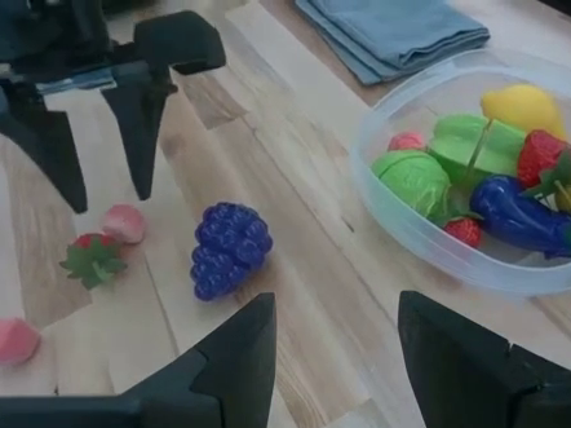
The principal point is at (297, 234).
> Vector, fingertips to the blue-purple vegetable, camera axes x right, y down, z forward, m.
(0.130, -0.021, 0.130)
